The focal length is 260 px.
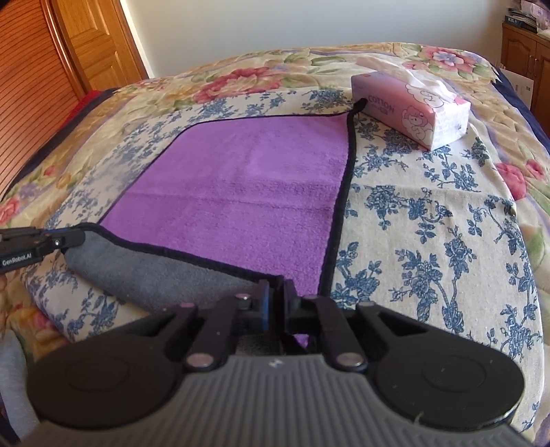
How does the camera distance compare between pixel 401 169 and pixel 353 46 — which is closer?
pixel 401 169

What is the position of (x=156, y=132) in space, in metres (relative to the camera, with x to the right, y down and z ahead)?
(-0.244, -0.191, 0.454)

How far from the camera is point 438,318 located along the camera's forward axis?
141mm

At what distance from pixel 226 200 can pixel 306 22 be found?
1.501 metres

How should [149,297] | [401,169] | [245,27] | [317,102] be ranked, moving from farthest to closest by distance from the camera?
[245,27] > [317,102] > [401,169] > [149,297]

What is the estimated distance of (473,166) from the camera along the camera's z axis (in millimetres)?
230

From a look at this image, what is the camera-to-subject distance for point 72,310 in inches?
7.71

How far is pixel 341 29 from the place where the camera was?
1.134 metres

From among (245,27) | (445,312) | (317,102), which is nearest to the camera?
(445,312)

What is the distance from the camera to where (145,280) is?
0.192 meters

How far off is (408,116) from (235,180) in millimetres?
220

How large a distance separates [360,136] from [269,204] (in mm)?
160

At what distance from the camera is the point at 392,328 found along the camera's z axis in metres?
0.073

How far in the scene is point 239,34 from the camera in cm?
129.6

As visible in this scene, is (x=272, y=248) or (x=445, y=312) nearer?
(x=445, y=312)

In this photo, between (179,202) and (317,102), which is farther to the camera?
(317,102)

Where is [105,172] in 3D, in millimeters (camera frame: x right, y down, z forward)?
(-322, -101, 393)

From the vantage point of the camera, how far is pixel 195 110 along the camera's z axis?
482 millimetres

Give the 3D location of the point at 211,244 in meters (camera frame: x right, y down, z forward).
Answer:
(-0.057, 0.016, 0.218)

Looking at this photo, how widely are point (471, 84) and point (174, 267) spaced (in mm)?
737

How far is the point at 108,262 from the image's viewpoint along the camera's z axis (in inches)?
8.33

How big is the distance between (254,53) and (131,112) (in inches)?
18.44

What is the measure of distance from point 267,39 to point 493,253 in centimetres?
166.9
